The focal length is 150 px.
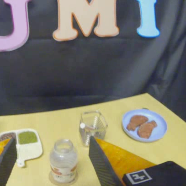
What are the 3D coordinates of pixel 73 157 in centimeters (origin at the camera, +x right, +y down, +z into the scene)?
(-3.2, 15.6, 28.5)

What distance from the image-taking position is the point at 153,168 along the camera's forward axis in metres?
0.082

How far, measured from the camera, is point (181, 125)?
598 millimetres

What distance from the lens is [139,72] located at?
861 mm

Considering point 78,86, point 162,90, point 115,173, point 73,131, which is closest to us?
point 115,173

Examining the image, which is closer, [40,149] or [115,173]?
[115,173]

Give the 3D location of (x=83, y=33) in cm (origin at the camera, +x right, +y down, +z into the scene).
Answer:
(-3.1, -30.7, 63.1)

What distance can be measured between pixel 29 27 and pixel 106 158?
622mm

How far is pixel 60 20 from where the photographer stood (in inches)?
22.09

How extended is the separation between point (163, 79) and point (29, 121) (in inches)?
34.35

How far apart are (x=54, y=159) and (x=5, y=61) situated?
528mm

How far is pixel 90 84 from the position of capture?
779 mm

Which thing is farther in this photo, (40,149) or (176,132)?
(176,132)

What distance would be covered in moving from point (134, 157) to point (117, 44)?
0.711m

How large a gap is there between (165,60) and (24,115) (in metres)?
0.914

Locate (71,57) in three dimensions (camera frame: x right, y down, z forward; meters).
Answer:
(-0.098, -0.189, 0.669)

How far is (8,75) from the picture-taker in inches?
23.61

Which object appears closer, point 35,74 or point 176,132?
point 176,132

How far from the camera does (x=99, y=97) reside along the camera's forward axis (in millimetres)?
843

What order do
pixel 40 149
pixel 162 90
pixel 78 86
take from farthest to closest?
pixel 162 90
pixel 78 86
pixel 40 149

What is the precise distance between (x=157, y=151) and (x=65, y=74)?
0.559m

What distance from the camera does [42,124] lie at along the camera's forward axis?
543 millimetres

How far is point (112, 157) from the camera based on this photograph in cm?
11.2
